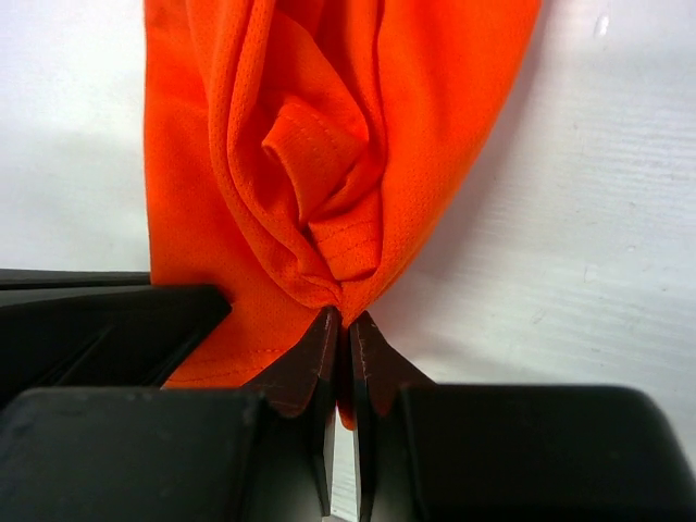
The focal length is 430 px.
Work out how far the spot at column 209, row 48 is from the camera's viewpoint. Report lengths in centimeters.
13.2 centimeters
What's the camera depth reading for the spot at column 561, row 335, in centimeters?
15.1 centimeters
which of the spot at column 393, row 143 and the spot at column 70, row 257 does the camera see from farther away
the spot at column 70, row 257
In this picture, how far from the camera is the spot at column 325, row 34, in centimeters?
13.9 centimeters
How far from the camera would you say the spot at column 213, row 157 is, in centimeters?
12.7 centimeters
